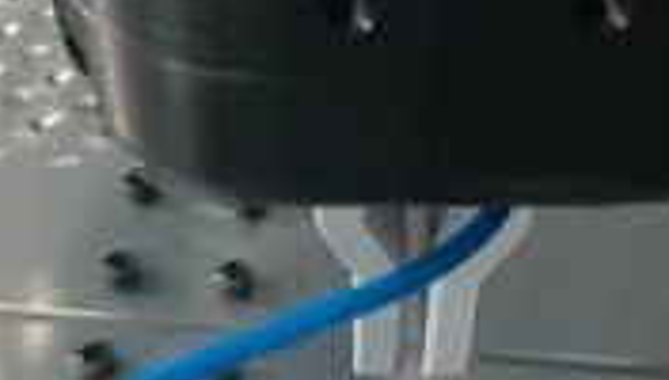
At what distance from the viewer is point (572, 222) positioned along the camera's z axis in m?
0.325

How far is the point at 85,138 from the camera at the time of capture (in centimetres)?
33.2

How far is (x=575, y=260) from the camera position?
0.315 metres

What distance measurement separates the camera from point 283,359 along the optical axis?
0.281m

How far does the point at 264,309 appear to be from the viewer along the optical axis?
11.50 inches

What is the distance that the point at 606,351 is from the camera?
293 millimetres

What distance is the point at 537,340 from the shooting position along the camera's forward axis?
293 millimetres

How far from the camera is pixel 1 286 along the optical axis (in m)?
0.290

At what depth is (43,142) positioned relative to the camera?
1.080 ft
